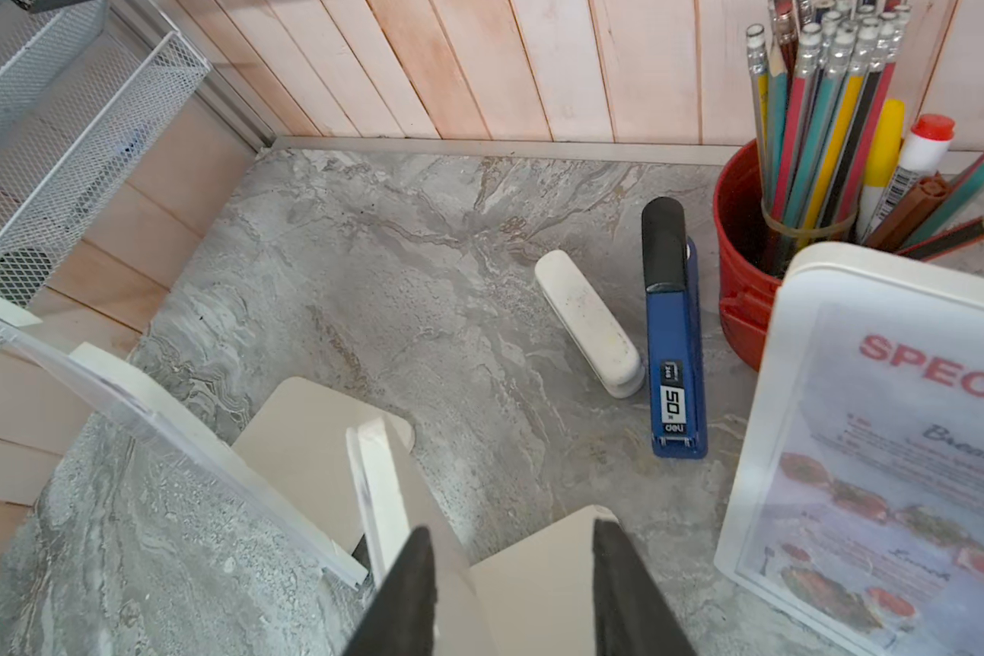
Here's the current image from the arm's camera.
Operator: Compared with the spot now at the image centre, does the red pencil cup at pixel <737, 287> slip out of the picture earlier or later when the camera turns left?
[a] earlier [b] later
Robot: [a]
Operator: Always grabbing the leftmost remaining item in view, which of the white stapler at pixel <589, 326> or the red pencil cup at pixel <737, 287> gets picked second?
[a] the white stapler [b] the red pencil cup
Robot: [b]
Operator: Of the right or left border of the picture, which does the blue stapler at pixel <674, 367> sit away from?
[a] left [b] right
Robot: [a]
